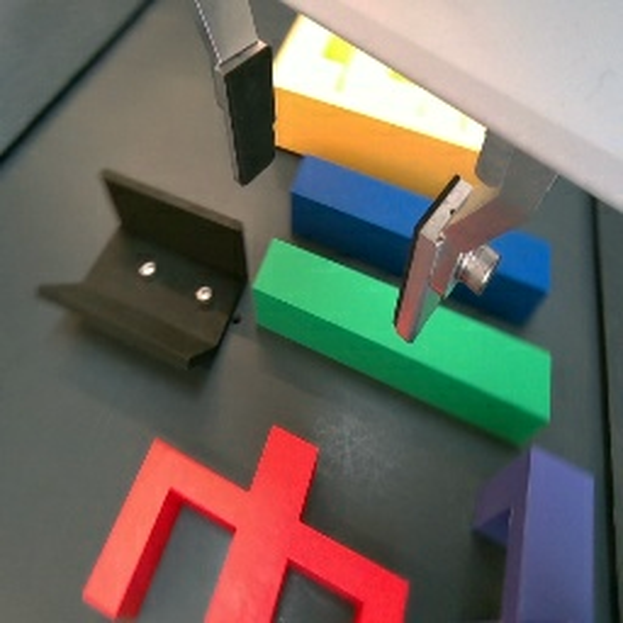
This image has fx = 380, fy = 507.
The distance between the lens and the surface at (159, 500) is 8.3 inches.
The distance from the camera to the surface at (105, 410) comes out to 10.3 inches.
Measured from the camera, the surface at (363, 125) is 12.8 inches away.
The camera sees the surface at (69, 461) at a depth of 9.7 inches.
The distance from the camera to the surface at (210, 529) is 9.1 inches.
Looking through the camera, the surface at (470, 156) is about 12.1 inches away.
